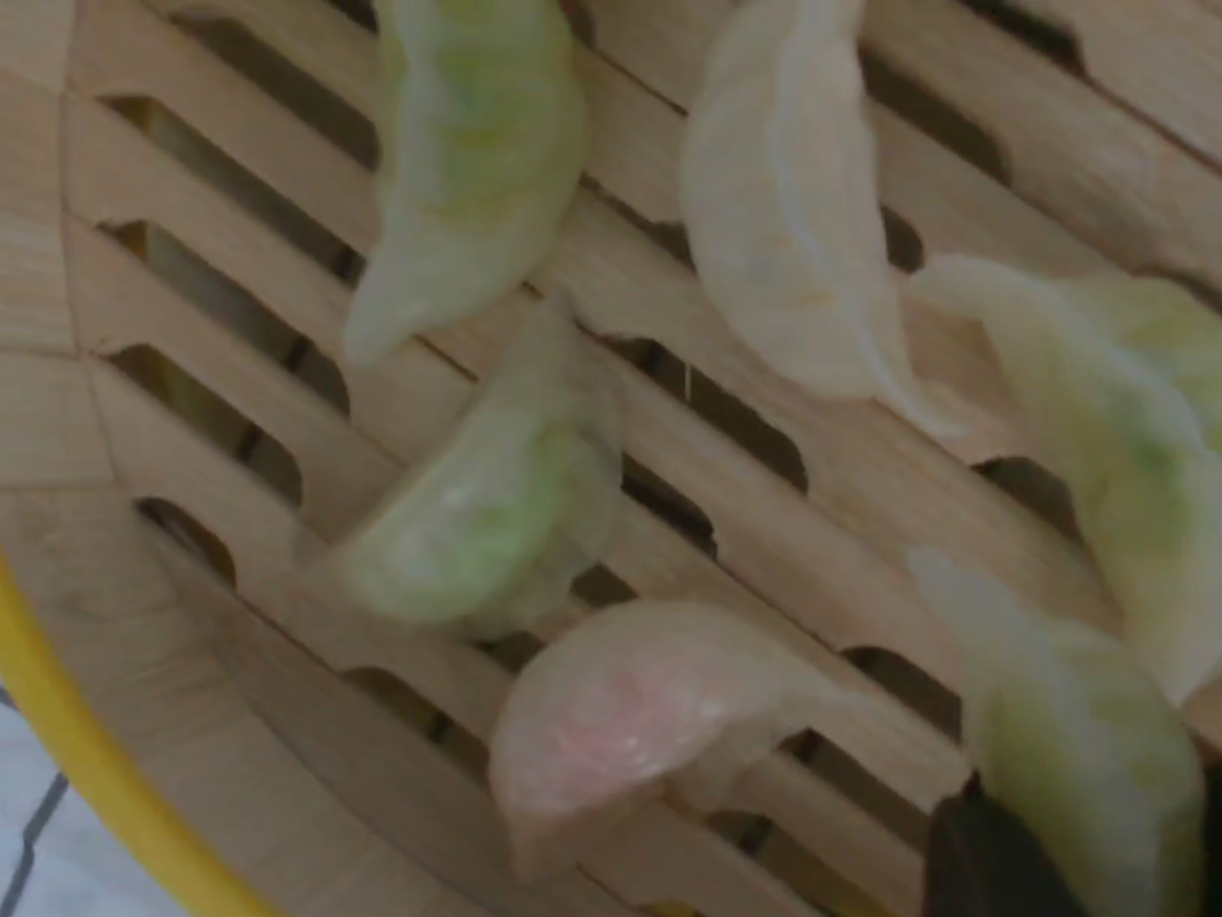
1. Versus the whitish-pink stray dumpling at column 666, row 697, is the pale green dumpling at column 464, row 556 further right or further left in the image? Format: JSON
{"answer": "left"}
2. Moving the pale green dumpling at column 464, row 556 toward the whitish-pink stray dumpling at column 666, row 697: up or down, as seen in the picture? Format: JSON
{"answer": "down"}
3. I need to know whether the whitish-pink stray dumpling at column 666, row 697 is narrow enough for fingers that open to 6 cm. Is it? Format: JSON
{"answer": true}
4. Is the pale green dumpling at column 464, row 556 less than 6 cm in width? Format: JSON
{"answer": true}
